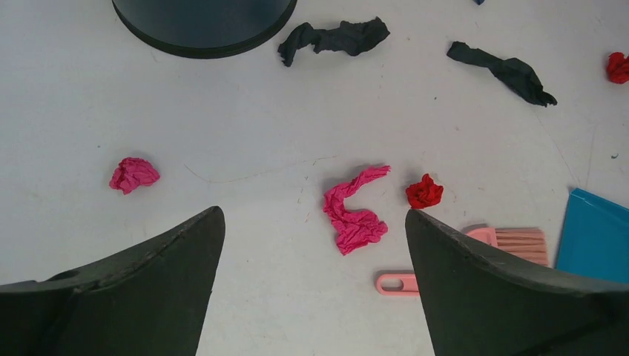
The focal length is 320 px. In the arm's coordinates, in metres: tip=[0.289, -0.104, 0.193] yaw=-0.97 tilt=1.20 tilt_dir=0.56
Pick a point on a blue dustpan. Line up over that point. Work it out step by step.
Blue dustpan: at (593, 256)
Where the gripper would land: (298, 253)
Offset right in the image ≈ 0.326 m
Offset up in the image ≈ -0.004 m
Image right, in the arm's axes = (cos(yaw), sin(yaw)) = (cos(-0.97), sin(-0.97)) = (0.565, -0.825)
Image up, in the arm's axes = (-sin(yaw), cos(yaw)) = (0.825, 0.565)
Move = offset right × image right + offset up × image up = 0.326 × (0.565, -0.825) + (-0.004) × (0.825, 0.565) = (0.181, -0.271) m
New position = tip + move = (0.289, -0.104) + (0.181, -0.271) = (0.470, -0.375) m
Distance to move = √(0.181² + (-0.271)²) = 0.326 m
Lined up already (within 0.02 m)? 0.326 ≥ 0.02, so no
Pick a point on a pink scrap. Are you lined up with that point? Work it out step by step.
Pink scrap: at (136, 173)
Where the gripper would land: (298, 253)
Offset right in the image ≈ -0.163 m
Offset up in the image ≈ 0.075 m
Image right, in the arm's axes = (cos(yaw), sin(yaw)) = (cos(-0.97), sin(-0.97)) = (0.565, -0.825)
Image up, in the arm's axes = (-sin(yaw), cos(yaw)) = (0.825, 0.565)
Move = offset right × image right + offset up × image up = -0.163 × (0.565, -0.825) + 0.075 × (0.825, 0.565) = (-0.030, 0.177) m
New position = tip + move = (0.289, -0.104) + (-0.030, 0.177) = (0.259, 0.073) m
Distance to move = √((-0.030)² + 0.177²) = 0.180 m
Lined up (within 0.02 m)? 0.180 ≥ 0.02, so no
